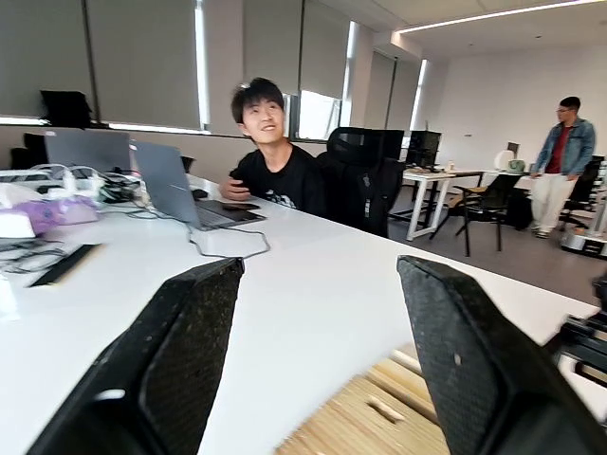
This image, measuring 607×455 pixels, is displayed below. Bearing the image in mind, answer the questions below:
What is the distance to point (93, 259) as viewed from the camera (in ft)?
2.011

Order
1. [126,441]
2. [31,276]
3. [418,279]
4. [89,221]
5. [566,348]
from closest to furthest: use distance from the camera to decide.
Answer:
[126,441]
[418,279]
[566,348]
[31,276]
[89,221]

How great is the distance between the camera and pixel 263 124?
1.002 m

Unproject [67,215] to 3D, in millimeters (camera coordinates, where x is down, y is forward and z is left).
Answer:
(-82, 782, 663)

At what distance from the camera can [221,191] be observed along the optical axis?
1.134m

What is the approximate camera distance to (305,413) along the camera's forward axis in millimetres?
317

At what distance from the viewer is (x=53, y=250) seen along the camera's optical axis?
0.636 m

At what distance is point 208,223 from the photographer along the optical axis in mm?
850

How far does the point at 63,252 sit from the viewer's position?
630 millimetres

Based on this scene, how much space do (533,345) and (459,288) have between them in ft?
0.057

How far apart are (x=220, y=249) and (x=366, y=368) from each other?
0.462m

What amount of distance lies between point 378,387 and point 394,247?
513 mm

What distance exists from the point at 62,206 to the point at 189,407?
0.966 meters

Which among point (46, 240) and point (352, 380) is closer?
point (352, 380)

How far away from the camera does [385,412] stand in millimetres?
304

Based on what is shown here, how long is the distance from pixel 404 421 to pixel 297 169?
0.927 m

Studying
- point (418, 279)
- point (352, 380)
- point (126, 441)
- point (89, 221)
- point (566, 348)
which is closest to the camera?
point (126, 441)

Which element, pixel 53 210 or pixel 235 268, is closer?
pixel 235 268

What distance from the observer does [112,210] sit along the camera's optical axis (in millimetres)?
939

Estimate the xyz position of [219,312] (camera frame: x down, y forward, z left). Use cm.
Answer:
(1.9, 8.0, 2.6)

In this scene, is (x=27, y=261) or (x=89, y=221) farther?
(x=89, y=221)

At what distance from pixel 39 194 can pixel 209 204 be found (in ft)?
1.482

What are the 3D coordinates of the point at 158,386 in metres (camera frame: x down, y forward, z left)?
(0.026, 0.053, 0.028)
